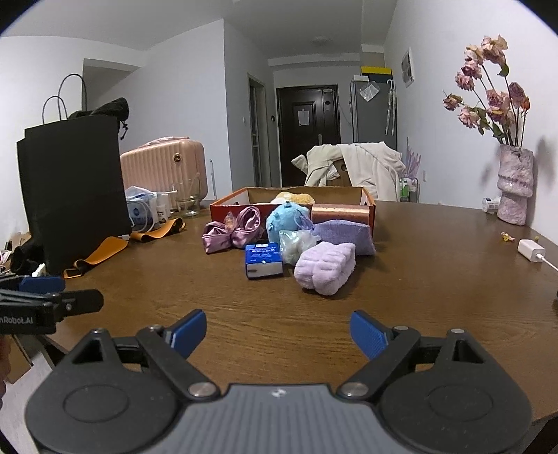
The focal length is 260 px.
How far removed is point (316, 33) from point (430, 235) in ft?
12.750

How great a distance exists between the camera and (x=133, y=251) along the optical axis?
50.7 cm

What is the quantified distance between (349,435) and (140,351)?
2.79 inches

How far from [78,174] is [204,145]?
273.5 centimetres

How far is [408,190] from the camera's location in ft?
6.368

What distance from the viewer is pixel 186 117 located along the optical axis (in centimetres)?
276.5

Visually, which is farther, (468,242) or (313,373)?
(468,242)

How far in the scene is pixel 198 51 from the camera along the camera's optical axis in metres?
2.378

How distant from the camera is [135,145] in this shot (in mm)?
3056

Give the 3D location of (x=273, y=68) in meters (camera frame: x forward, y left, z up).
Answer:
(4.070, 0.115, 3.520)

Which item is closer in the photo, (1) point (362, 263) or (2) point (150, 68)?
(1) point (362, 263)

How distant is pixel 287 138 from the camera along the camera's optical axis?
4.679 metres

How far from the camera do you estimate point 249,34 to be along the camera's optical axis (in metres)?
2.703

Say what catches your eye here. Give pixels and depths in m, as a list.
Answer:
- fluffy lilac towel (325,268): 0.306 m

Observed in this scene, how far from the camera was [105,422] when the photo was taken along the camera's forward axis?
0.115 feet

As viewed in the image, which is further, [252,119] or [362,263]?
[252,119]

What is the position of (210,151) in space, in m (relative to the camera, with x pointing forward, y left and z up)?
(2.897, 0.839, 1.217)

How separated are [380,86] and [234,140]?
6.381 ft
